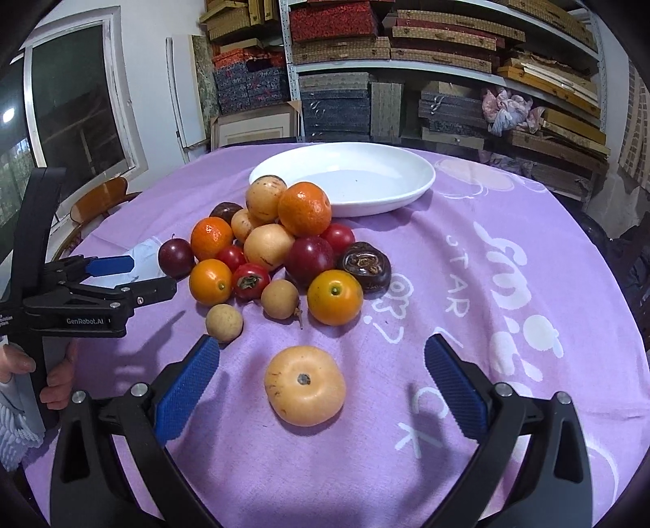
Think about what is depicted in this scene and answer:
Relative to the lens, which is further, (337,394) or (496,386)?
(337,394)

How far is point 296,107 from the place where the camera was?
118.3cm

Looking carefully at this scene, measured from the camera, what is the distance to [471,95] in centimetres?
93.9

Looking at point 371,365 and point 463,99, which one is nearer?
point 371,365

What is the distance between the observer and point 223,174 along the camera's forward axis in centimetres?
47.1

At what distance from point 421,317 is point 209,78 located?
1.900 metres

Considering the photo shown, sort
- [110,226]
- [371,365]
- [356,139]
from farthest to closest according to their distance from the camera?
[356,139], [110,226], [371,365]

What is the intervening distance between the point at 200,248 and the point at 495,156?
1.404 m

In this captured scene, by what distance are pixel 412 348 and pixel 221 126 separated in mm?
1697

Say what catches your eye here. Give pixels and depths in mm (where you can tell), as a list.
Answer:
- purple cloth (466, 260): 185 mm
- pale orange fruit (305, 390): 110 mm
- white dish (406, 190)

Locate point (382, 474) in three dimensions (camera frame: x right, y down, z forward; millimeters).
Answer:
(32, 107, 93)

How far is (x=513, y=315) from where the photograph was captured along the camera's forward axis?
0.488 feet

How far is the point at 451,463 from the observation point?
0.290ft

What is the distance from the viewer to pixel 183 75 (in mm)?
1033

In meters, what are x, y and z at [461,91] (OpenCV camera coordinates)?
(0.756, -0.952, 0.934)

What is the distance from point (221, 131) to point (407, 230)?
1586 millimetres

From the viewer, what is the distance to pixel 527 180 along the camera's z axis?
0.375m

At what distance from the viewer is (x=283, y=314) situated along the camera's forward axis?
6.74 inches
